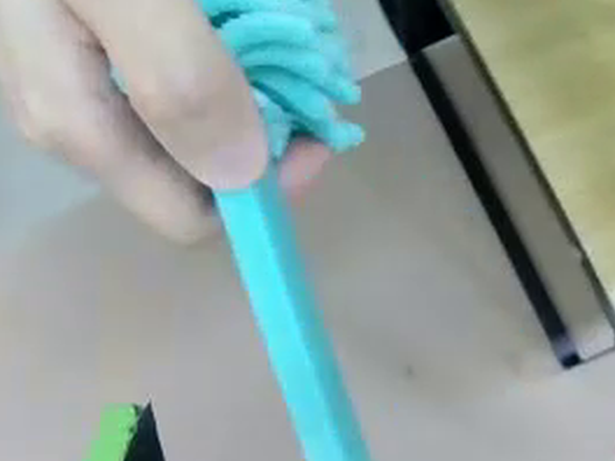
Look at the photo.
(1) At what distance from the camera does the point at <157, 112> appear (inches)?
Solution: approx. 6.5 in
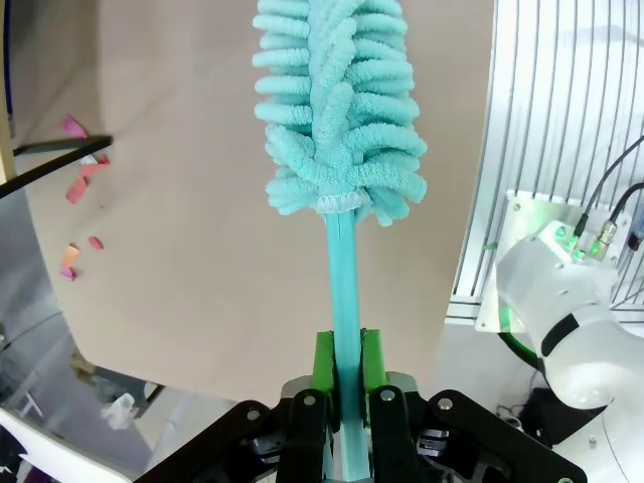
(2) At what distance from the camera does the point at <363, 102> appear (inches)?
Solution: approx. 4.2 in
